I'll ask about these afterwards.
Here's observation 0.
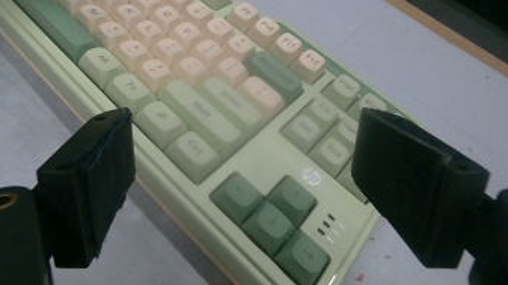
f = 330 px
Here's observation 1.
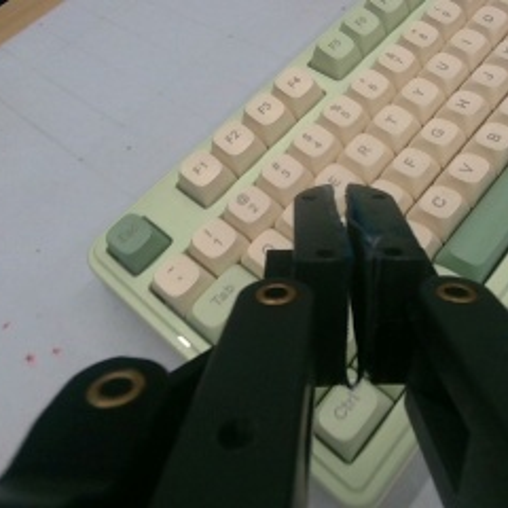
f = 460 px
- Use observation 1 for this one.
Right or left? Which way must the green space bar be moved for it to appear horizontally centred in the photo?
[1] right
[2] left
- 2
